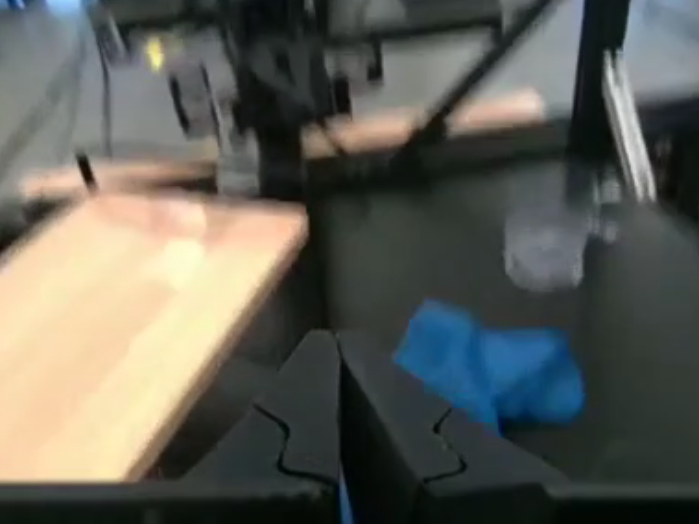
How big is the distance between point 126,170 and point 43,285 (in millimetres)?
473

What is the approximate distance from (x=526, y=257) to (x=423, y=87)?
2.08 m

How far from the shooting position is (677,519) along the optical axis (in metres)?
0.04

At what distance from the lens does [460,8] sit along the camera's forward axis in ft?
3.36

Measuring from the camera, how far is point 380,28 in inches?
39.47

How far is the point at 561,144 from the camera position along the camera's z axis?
732mm

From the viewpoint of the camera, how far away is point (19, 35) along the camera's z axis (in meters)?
4.78

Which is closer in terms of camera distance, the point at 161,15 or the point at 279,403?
the point at 279,403

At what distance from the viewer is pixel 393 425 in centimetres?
7.1

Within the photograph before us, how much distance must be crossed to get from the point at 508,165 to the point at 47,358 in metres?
0.56

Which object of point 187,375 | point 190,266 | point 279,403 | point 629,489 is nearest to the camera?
point 629,489

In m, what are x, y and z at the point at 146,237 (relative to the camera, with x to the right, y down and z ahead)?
(-0.144, -0.018, 0.409)

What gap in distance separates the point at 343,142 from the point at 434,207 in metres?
0.17

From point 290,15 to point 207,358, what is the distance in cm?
32.0

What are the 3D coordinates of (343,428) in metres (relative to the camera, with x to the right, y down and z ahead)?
(-0.001, 0.024, 0.086)

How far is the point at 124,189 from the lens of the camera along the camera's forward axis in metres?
0.76

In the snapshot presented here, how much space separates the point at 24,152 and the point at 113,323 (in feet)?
10.56

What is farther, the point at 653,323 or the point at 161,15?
the point at 161,15

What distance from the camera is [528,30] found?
2.140ft

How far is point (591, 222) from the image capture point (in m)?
0.61

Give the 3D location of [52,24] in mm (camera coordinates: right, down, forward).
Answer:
(-2623, -2099, 4974)

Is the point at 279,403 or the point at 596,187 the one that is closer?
the point at 279,403

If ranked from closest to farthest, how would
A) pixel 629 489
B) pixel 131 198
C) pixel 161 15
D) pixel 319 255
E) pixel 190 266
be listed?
pixel 629 489, pixel 190 266, pixel 131 198, pixel 319 255, pixel 161 15
